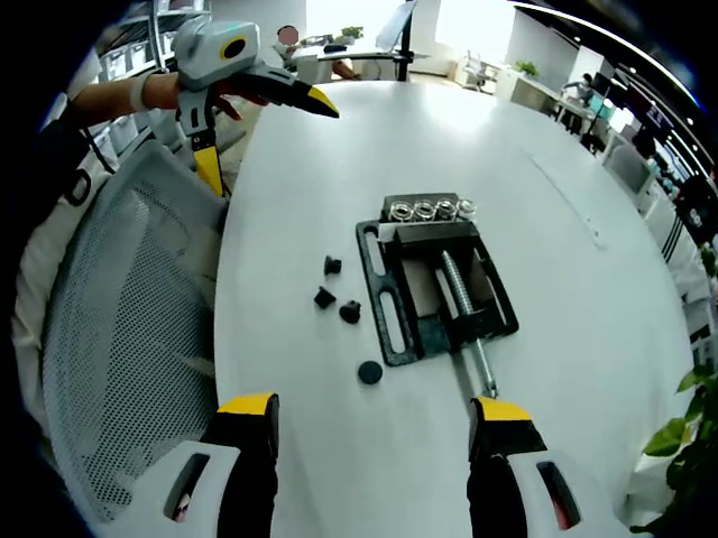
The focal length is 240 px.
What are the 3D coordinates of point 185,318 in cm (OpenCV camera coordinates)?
(-20.5, 3.7, 20.5)

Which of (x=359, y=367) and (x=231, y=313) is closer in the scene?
(x=359, y=367)

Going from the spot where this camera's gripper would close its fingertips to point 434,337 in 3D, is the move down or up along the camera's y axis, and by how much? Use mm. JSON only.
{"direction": "up", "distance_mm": 20}

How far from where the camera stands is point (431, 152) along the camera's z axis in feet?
1.120

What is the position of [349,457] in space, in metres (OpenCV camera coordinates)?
(-0.017, 0.137, 0.153)

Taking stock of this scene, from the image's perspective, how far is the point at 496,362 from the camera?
192 mm

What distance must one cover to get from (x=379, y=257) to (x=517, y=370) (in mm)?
180

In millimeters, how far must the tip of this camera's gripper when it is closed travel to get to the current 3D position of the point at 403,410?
66

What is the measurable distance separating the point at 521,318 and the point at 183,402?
34.8cm

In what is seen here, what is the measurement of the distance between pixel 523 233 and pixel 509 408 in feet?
0.807

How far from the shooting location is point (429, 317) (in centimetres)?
18.7

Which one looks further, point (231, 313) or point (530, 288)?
point (530, 288)

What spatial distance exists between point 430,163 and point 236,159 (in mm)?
1958

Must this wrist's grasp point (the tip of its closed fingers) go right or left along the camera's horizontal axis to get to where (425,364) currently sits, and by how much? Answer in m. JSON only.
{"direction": "right", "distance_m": 0.043}

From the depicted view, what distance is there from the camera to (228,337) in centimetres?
19.2

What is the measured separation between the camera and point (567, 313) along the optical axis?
21.7 centimetres

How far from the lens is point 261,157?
1.067 feet

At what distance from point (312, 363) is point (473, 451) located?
140 millimetres

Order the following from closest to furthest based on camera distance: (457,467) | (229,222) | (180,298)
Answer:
(457,467) → (180,298) → (229,222)

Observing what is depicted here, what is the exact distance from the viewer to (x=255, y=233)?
0.249 m

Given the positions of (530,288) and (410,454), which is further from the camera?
(530,288)

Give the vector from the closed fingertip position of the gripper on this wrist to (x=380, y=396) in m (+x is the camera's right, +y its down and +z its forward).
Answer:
(0.005, 0.028, 0.053)

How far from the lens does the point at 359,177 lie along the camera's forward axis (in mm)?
298

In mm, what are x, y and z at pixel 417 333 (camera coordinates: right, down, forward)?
(38, 38, 184)

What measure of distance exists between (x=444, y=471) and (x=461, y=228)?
0.713 feet

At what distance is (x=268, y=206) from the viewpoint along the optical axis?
0.269 m

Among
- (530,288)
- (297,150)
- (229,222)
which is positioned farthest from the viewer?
(297,150)
